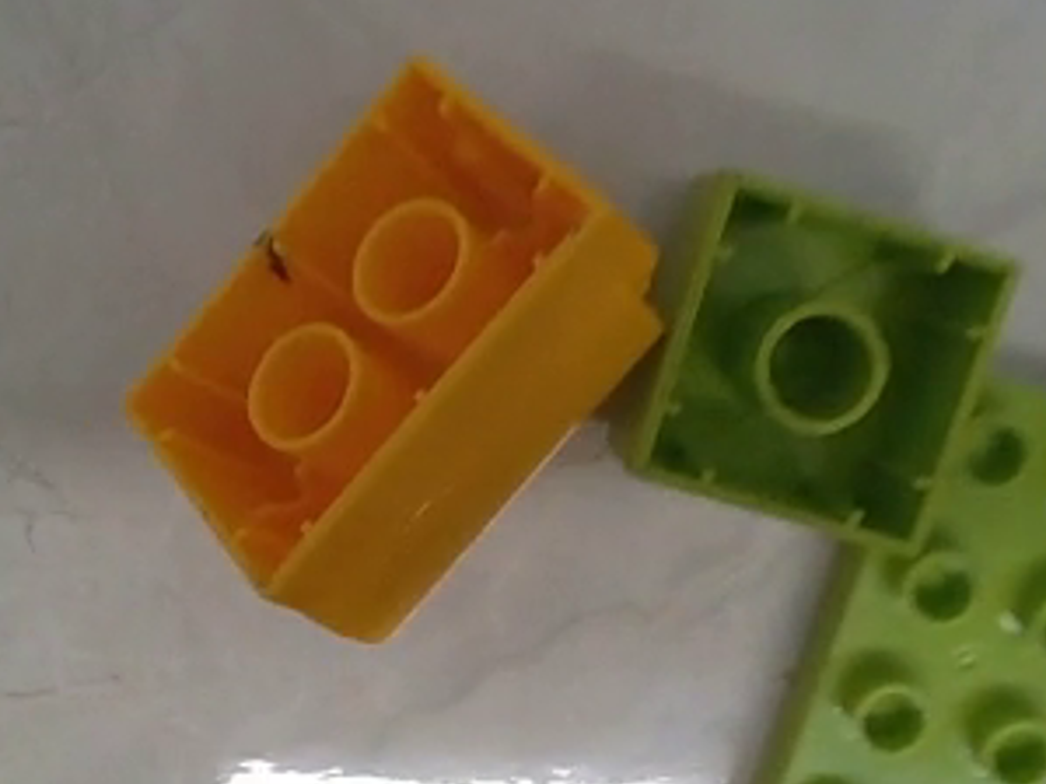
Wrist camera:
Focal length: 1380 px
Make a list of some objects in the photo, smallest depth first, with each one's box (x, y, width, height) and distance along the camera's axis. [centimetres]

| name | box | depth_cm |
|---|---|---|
| orange toy brick | [129, 63, 532, 577] | 13.3 |
| green toy brick | [616, 175, 402, 367] | 14.3 |

